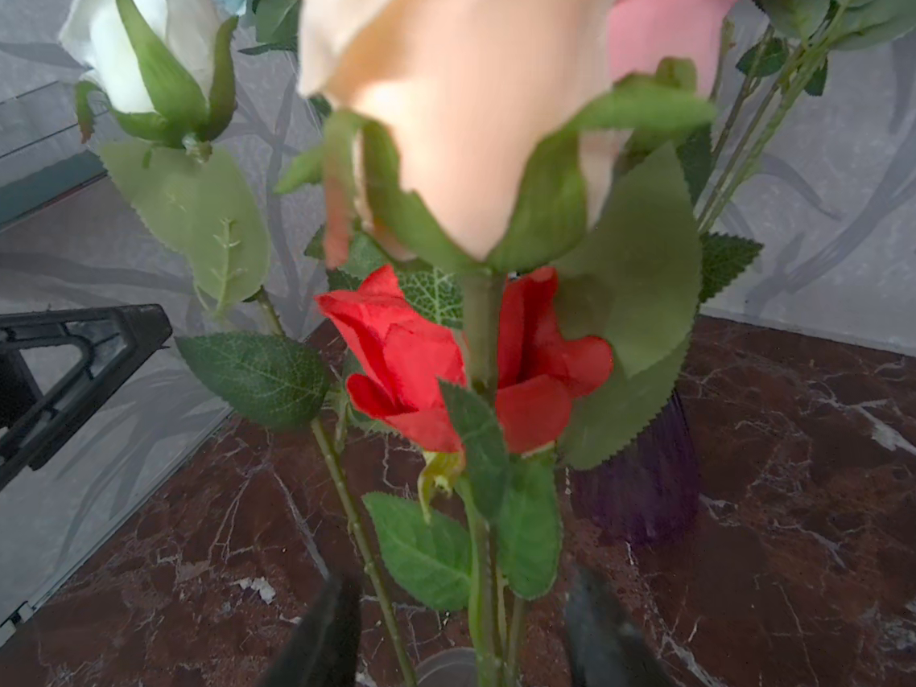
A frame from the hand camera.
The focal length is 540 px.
how far r the fingers from the purple vase 38.4 centimetres
